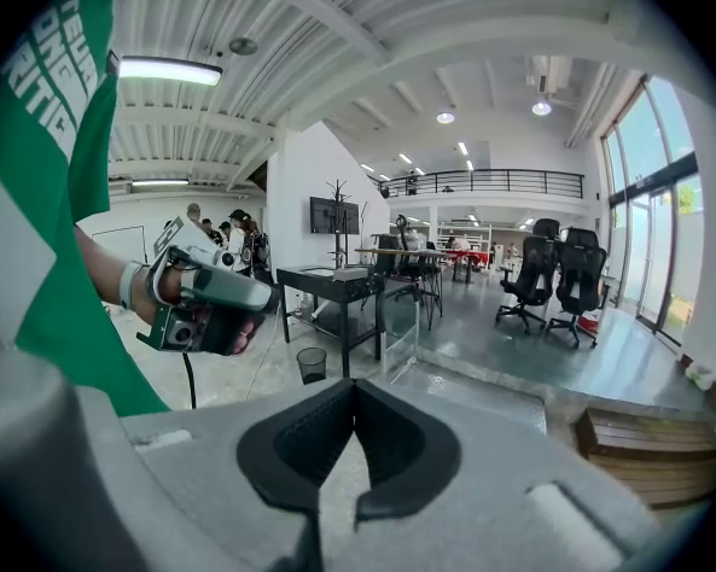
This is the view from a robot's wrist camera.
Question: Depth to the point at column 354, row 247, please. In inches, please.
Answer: I'd say 160.1 in.

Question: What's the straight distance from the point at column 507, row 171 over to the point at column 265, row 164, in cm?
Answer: Around 692.0 cm, point to point.

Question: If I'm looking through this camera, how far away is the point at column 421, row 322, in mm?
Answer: Roughly 1899 mm.

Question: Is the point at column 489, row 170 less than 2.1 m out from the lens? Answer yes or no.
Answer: No.

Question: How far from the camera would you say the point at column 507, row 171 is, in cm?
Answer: About 440.2 cm from the camera.

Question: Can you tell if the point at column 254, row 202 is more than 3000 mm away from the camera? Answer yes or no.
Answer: Yes.

